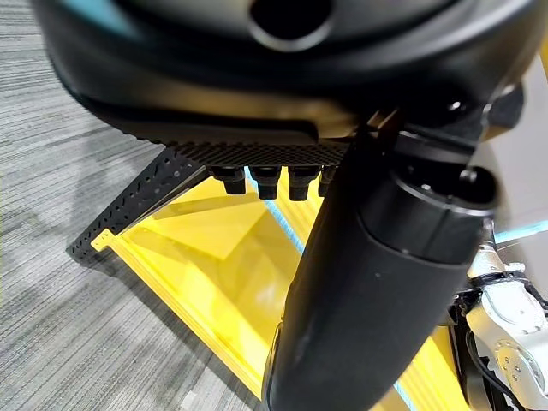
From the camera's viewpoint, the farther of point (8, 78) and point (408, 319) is point (8, 78).
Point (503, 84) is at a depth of 44 mm.
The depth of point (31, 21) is 675 mm.
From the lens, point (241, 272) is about 681 mm away.
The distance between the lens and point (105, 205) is 660 mm.
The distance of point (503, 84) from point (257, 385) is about 718 mm.
